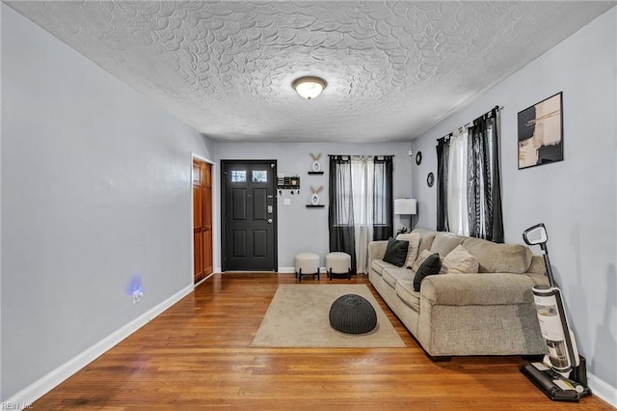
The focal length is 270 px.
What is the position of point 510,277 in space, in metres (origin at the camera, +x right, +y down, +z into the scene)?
(1.65, 0.59, 2.22)

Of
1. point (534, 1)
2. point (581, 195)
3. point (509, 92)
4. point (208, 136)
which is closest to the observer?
point (534, 1)

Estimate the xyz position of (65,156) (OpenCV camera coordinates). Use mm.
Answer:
(-1848, -370, 2061)

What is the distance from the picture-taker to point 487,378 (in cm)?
203

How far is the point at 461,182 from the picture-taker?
139 inches

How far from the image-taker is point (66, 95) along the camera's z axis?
2082 mm

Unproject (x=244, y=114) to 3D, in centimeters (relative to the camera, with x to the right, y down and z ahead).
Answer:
(-85, -121, 360)

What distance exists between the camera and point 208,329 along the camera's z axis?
113 inches

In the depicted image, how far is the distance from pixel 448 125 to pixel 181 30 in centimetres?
345

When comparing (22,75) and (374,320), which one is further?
(374,320)

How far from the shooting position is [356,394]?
6.13ft

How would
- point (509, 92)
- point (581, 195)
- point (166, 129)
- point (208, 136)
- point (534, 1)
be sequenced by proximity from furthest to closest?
point (208, 136), point (166, 129), point (509, 92), point (581, 195), point (534, 1)

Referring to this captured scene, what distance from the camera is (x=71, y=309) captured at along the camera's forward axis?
2096mm

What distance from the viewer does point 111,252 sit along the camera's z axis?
8.26 ft

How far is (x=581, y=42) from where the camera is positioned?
75.2 inches

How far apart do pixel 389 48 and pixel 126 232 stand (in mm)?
2946

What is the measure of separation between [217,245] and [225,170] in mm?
1476

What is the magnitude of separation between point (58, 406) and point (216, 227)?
362 centimetres

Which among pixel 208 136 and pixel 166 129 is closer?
pixel 166 129

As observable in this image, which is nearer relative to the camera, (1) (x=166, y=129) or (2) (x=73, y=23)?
(2) (x=73, y=23)

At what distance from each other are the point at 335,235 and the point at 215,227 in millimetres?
2318

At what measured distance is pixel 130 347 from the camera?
2502mm

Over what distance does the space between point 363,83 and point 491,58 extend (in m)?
1.07
